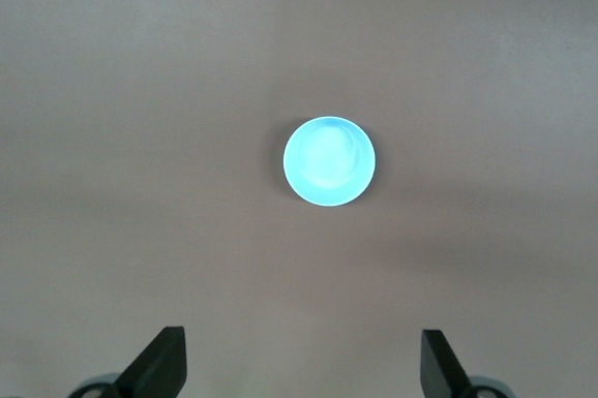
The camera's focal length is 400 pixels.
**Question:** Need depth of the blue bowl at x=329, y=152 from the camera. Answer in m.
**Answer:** 0.560

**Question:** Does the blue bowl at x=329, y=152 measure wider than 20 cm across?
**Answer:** no

